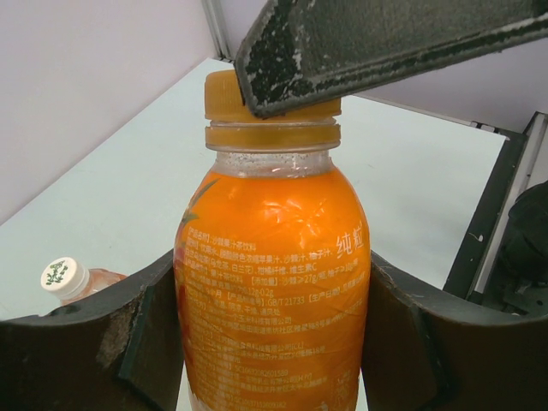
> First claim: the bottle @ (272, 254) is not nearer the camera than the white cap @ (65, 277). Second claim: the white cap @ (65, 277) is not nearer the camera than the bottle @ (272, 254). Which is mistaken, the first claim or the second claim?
The first claim
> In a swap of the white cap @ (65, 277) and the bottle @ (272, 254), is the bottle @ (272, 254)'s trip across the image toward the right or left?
Left
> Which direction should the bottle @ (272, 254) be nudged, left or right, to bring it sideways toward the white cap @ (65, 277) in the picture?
Left
